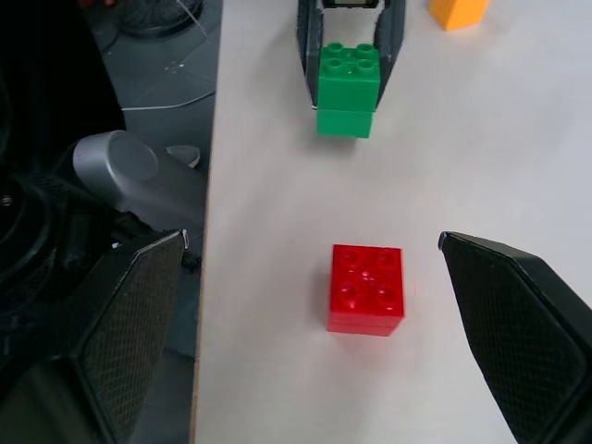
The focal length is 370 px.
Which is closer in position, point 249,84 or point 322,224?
point 322,224

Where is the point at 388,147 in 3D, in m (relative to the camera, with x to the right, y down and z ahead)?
(0.061, -0.047, 0.230)

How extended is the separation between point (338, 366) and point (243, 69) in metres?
0.225

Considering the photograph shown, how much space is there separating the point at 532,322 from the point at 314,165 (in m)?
0.174

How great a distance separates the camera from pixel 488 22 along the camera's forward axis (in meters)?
0.285

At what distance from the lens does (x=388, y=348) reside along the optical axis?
0.559ft

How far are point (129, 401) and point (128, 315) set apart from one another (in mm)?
15

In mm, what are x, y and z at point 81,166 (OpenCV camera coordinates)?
(-210, -56, 364)

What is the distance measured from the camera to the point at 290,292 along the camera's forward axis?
0.188 m

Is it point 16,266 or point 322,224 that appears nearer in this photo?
point 322,224

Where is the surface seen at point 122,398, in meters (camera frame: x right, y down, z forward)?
(-0.030, 0.031, 0.063)

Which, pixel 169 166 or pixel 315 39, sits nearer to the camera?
pixel 315 39

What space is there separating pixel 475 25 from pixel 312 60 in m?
0.175

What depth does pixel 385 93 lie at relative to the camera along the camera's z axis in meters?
0.253

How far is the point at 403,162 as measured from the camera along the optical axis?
8.80 inches

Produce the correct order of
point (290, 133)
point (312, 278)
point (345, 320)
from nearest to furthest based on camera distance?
1. point (345, 320)
2. point (312, 278)
3. point (290, 133)

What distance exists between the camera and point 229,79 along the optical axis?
0.911 feet

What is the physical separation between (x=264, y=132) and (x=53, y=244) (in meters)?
0.185

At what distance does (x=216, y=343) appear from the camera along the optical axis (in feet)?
0.581

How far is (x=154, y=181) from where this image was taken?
0.393 metres

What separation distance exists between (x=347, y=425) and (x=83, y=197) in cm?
29.0

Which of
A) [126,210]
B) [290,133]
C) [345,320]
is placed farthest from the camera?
[126,210]

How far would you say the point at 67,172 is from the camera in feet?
1.171
